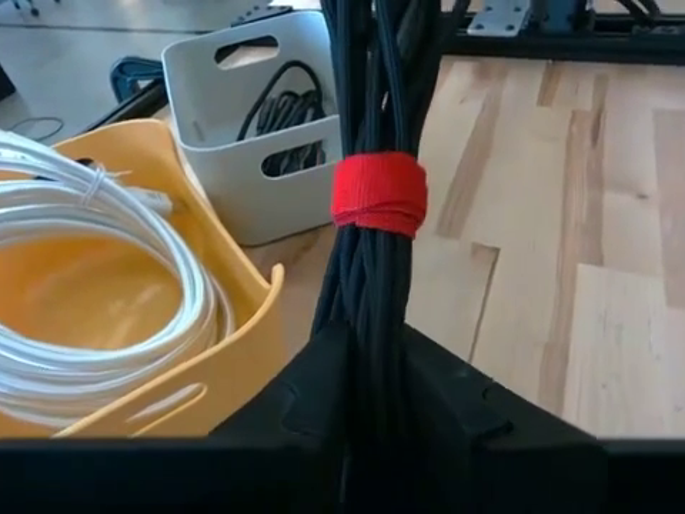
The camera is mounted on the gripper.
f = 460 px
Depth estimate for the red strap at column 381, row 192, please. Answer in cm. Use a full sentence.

Looking through the camera, the red strap at column 381, row 192 is about 9.1 centimeters away.

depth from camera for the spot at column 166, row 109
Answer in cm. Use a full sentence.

The camera sees the spot at column 166, row 109 at a depth of 47.6 centimeters.

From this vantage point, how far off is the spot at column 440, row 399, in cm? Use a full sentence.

The spot at column 440, row 399 is at a depth of 7.1 centimeters.

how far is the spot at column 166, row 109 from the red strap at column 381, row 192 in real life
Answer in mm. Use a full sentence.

The distance separating the red strap at column 381, row 192 and the spot at column 166, row 109 is roughly 452 millimeters.

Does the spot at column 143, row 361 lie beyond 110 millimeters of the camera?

Yes.

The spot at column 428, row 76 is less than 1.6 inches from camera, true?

No.

